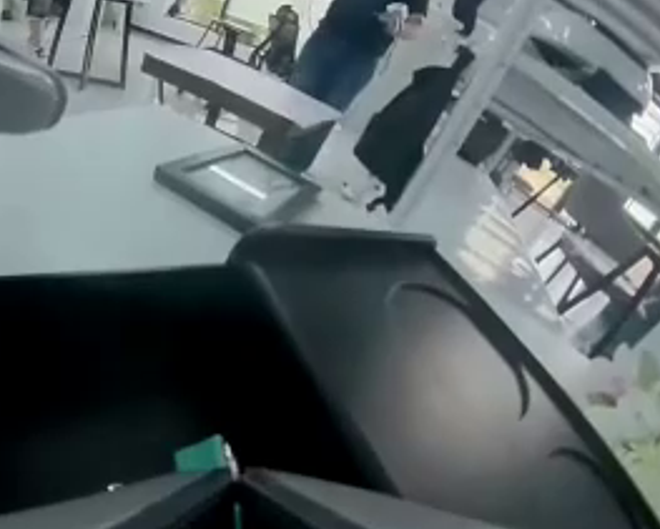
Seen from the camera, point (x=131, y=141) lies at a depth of 33.8 cm.
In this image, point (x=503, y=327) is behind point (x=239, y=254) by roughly 6.2 cm.
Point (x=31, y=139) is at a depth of 26.2 cm.
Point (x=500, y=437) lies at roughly 14.3 cm from the camera.
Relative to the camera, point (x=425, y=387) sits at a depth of 14.4 cm.
